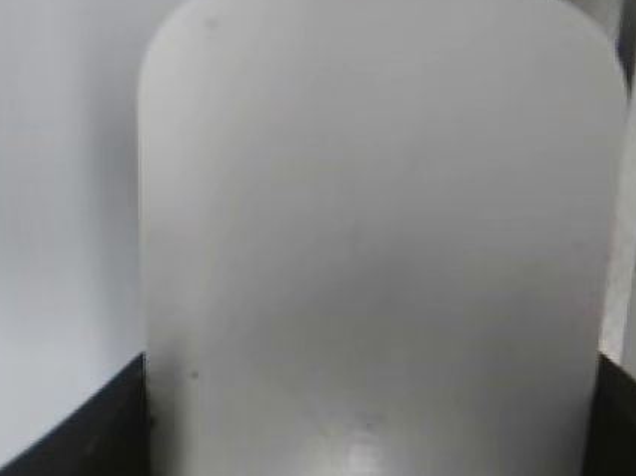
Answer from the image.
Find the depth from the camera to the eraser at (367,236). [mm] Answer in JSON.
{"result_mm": 94}
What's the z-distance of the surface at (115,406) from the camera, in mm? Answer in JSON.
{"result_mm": 97}
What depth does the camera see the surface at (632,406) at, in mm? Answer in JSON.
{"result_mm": 94}
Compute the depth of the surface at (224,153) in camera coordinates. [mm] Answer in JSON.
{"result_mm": 94}
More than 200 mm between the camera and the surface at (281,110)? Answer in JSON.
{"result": false}
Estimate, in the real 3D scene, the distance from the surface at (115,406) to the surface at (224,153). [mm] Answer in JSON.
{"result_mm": 35}
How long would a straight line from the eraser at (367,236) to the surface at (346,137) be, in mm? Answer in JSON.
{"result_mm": 13}
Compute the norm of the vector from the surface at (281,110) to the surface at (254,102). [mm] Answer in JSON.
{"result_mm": 3}
